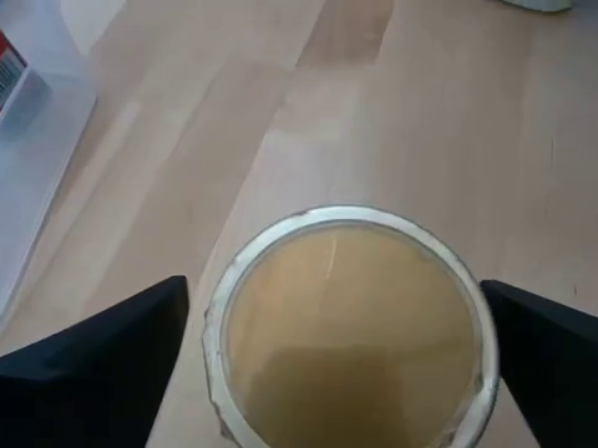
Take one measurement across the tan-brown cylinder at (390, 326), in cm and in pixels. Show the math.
Physical span ≈ 5.8 cm
Edge pixels: (206, 326), (493, 326)
Span in the image = 493 - 206 = 287 px
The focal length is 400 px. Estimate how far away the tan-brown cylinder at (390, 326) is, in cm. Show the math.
Distance = focal length × physical span / span in the image = 400 × 5.8 / 287 = 8.1 cm
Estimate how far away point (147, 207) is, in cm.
22.0
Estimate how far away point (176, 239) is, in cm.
21.1
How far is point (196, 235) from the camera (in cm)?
21.2
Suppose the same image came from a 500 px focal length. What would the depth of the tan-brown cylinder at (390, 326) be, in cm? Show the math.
Distance = focal length × physical span / span in the image = 500 × 5.8 / 287 = 10.1 cm
